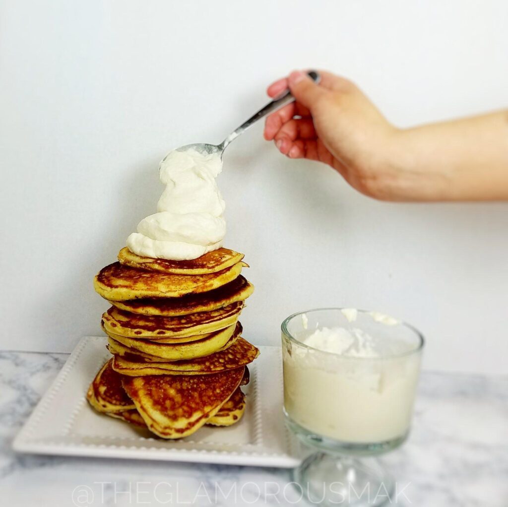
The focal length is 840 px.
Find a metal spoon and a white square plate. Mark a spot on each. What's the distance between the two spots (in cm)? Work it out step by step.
Metal spoon: at (248, 123), depth: about 73.6 cm
White square plate: at (132, 442), depth: about 67.3 cm
Difference across the image: about 28.0 cm
Depth difference = 73.6 - 67.3 = 6.3 cm
Distance = sqrt(difference across the image^2 + depth difference^2) = sqrt(28.0^2 + 6.3^2) = 28.7 cm
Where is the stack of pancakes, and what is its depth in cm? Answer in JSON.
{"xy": [173, 342], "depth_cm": 67.7}
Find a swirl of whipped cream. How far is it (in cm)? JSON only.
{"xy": [184, 210], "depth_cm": 70.4}
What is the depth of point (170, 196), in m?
0.710
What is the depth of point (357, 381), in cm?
61.6
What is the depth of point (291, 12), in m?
0.773
